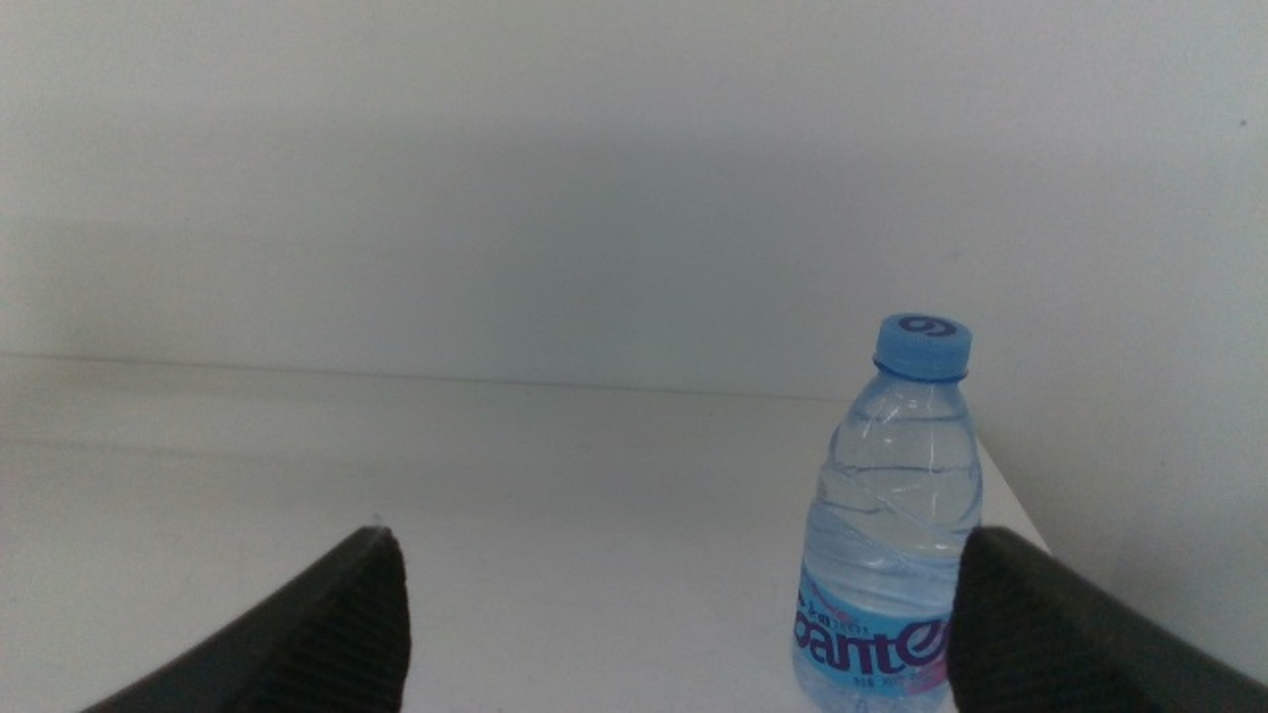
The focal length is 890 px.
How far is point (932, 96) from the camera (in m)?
0.564
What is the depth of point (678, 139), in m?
0.582
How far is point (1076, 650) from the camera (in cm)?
8.8
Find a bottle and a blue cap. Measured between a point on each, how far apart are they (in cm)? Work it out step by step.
Bottle: pixel (896, 508), depth ~ 32.4 cm
Blue cap: pixel (922, 343), depth ~ 30.8 cm
Difference across the image ~ 5.9 cm
Depth difference = 32.4 - 30.8 = 1.6 cm
Total distance = sqrt(difference across the image**2 + depth difference**2) = sqrt(5.9**2 + 1.6**2) = 6.1 cm
